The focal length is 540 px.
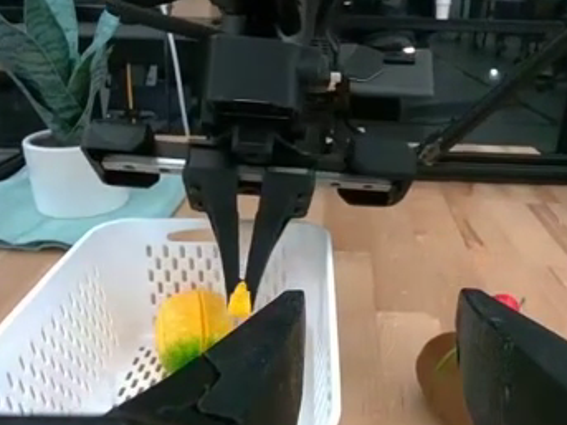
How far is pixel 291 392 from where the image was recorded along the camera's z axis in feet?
0.27

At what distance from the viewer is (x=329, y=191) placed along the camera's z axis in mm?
627

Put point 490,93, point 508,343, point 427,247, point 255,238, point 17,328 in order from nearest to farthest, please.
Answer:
point 508,343 → point 17,328 → point 255,238 → point 427,247 → point 490,93

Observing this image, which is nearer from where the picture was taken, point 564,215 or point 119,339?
point 119,339

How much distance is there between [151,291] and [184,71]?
2.274 feet

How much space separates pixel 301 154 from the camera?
0.985ft

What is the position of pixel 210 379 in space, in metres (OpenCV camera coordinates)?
(-0.009, 0.022, 0.070)

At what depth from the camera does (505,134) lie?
67.3 centimetres

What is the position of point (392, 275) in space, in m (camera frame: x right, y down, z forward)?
(0.093, 0.053, 0.448)

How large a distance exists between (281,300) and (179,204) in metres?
0.49

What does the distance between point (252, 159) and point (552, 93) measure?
51.7cm

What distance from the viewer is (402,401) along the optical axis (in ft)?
1.01

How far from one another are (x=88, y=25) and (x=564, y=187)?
572 millimetres

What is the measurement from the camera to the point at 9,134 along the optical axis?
3.45m

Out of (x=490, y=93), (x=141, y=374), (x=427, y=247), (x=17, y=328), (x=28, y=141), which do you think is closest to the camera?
(x=17, y=328)

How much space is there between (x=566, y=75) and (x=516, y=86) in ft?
0.28

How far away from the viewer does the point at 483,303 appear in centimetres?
9.2

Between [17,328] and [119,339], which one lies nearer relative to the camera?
[17,328]

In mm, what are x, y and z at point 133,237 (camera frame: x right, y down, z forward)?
(-94, 16, 348)

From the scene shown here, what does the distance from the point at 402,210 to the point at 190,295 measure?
0.31 meters

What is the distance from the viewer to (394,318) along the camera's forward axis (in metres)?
0.39

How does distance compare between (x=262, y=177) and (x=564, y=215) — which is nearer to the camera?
(x=262, y=177)

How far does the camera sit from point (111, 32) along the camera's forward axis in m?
0.52
